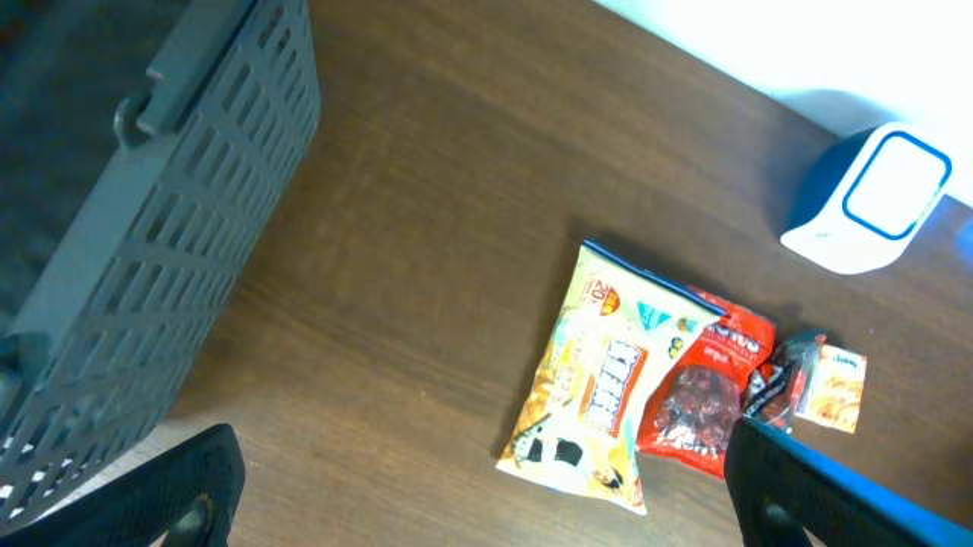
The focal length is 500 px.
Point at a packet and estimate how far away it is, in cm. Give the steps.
Location: (829, 404)
Endpoints: (824, 424), (848, 351)
Size in the image = √((848 - 824)² + (424 - 351)²) = 77 px
Physical size ≈ 7.3 cm
Depth = focal length · physical size / size in the image = 500 · 7.3 / 77 = 47.4 cm
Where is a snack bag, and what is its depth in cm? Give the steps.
Location: (633, 319)
Endpoints: (569, 493), (654, 275)
Size in the image = √((654 - 569)² + (493 - 275)²) = 234 px
Physical size ≈ 20.5 cm
Depth = focal length · physical size / size in the image = 500 · 20.5 / 234 = 43.8 cm
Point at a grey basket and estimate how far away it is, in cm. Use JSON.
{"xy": [133, 218], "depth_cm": 21.0}
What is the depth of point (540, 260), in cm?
47.4
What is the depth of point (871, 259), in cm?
46.5
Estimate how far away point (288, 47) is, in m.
0.291
